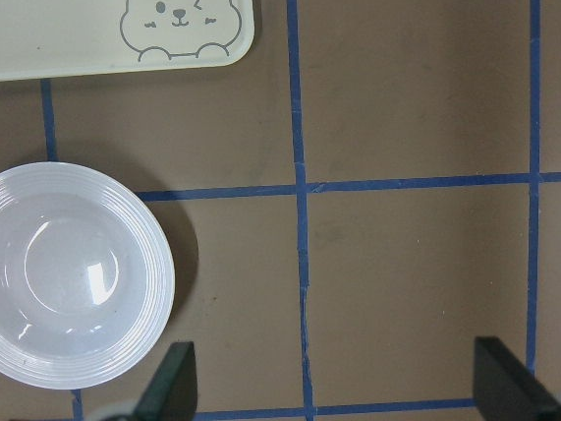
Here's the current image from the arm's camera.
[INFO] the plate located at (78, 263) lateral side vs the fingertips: left
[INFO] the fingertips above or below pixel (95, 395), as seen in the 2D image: above
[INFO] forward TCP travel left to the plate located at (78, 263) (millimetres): 300
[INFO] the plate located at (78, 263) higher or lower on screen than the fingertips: higher
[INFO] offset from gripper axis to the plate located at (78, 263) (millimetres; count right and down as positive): [-237, 55]
